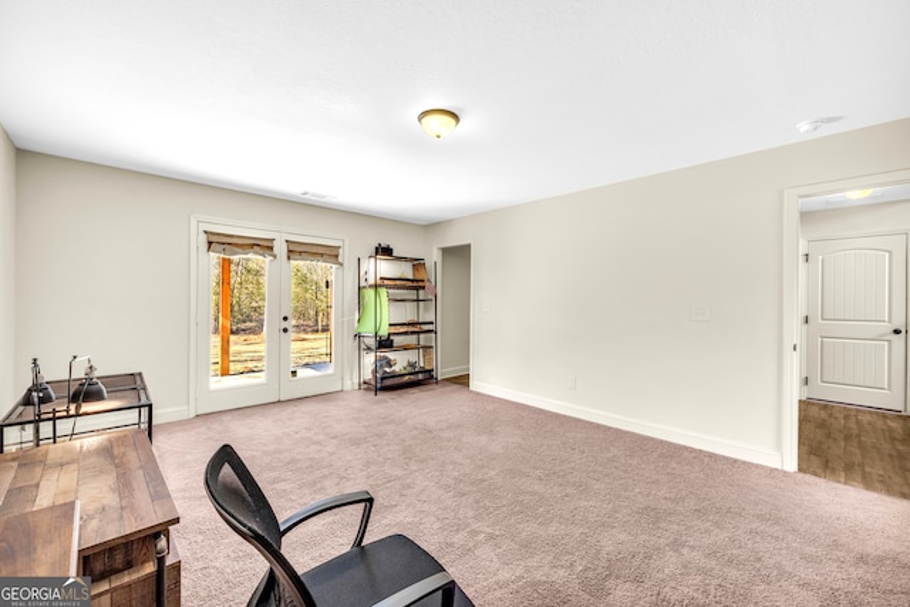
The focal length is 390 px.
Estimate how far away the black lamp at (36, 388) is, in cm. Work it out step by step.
Edge pixels: (37, 358), (25, 406)
Real span: about 28.2 cm
Apparent span = sqrt((37 - 25)^2 + (406 - 358)^2) = 49 px
Distance = focal length * real span / apparent span = 390 * 28.2 / 49 = 224.4 cm
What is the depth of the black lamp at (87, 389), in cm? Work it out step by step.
Edge pixels: (84, 356), (80, 414)
Real span: about 34.1 cm
Apparent span = sqrt((84 - 80)^2 + (414 - 356)^2) = 58 px
Distance = focal length * real span / apparent span = 390 * 34.1 / 58 = 229.3 cm
